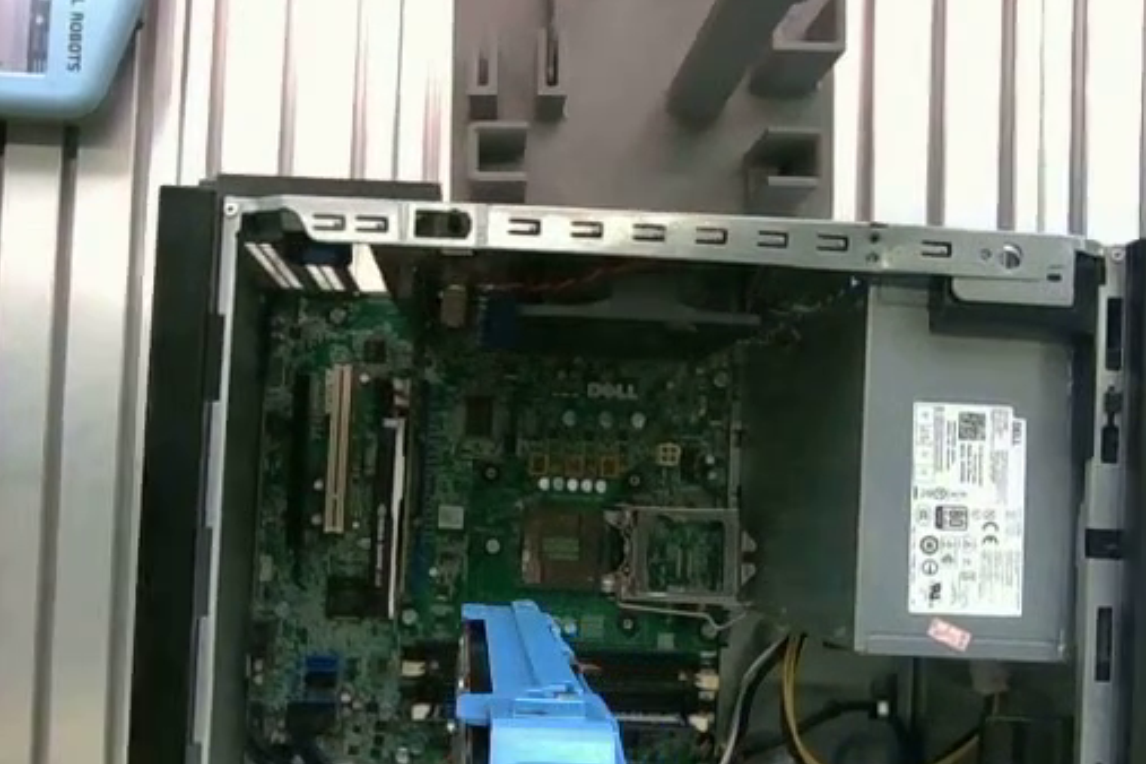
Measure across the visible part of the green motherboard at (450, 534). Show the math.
True span ≈ 24.5 cm
Edge pixels: (261, 522), (739, 554)
Span in pixels = √((739 - 261)² + (554 - 522)²) = 479 px
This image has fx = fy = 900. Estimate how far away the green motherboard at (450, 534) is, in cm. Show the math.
Depth = focal length × true span / span in pixels = 900 × 24.5 / 479 = 46.0 cm
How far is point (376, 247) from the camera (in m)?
0.324
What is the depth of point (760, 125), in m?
0.487
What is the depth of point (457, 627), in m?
0.466
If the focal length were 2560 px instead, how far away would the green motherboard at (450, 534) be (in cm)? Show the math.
Depth = focal length × true span / span in pixels = 2560 × 24.5 / 479 = 130.9 cm
